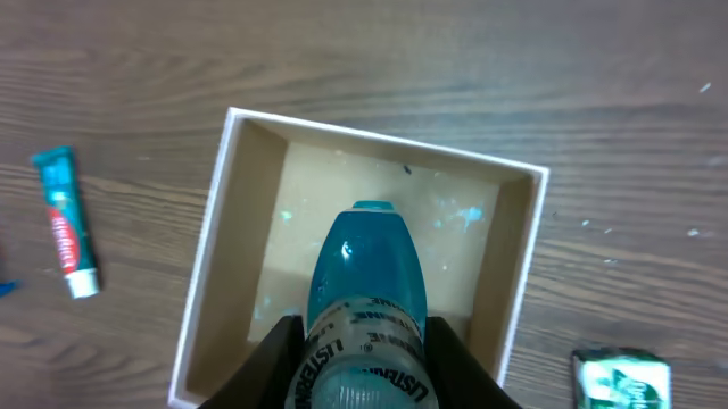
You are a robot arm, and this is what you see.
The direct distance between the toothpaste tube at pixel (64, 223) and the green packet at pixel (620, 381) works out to 46.9 cm.
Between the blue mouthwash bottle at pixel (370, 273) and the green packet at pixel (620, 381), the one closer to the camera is the blue mouthwash bottle.
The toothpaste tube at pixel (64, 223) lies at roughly 33.1 cm from the camera.
